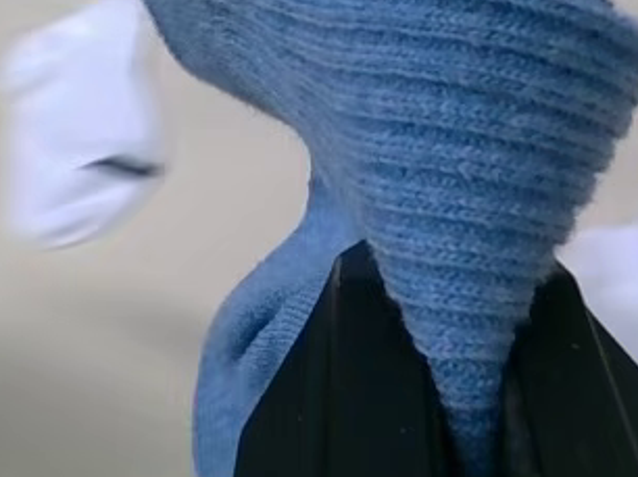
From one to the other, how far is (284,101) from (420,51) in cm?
2.4

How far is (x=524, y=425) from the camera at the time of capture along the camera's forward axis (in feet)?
0.201

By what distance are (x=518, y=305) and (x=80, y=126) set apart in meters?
0.402

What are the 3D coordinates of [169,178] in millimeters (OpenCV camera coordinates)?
(-69, -28, 382)

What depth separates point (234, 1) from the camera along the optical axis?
80 millimetres

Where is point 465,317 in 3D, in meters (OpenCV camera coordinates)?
(0.012, 0.006, 0.065)

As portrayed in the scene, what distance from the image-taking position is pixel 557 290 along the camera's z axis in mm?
72

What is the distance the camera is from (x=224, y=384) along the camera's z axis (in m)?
0.119

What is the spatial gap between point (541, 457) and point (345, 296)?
0.022 metres

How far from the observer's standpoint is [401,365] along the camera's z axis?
6.5 cm

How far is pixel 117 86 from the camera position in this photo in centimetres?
45.2

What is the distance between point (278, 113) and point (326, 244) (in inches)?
1.07

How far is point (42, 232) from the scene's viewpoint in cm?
38.4

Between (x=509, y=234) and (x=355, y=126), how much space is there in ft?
0.049

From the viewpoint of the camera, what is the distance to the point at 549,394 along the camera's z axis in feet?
0.204

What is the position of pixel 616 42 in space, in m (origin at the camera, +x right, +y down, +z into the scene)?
(0.023, -0.015, 0.062)

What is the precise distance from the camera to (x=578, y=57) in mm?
61
